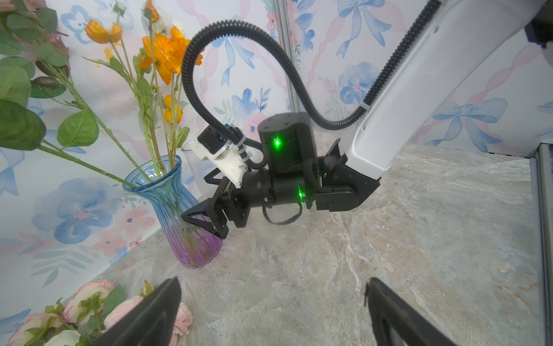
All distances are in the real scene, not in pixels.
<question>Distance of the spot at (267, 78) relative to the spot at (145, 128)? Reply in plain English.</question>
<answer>The real-world distance between the spot at (145, 128) and the spot at (267, 78) is approximately 536 mm.</answer>
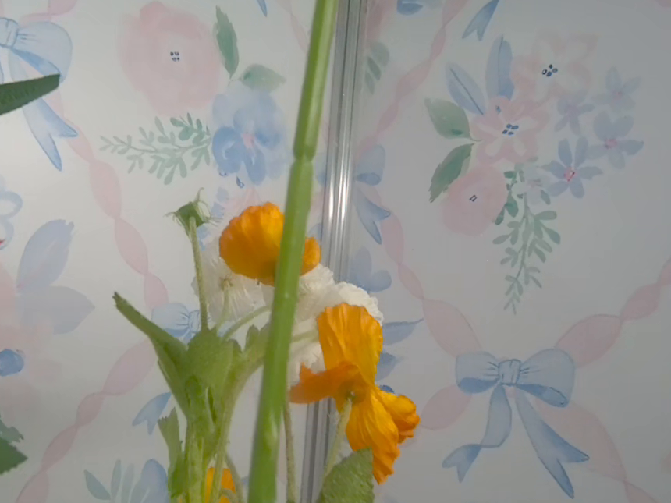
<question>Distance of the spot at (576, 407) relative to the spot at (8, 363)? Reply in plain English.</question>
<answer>The real-world distance between the spot at (8, 363) and the spot at (576, 407) is approximately 629 mm.</answer>
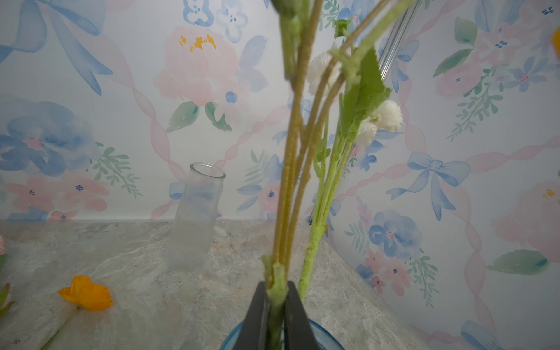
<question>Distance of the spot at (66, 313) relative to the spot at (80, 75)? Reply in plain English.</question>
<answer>The real-world distance between the spot at (80, 75) and the spot at (66, 313) is approximately 366 mm.</answer>
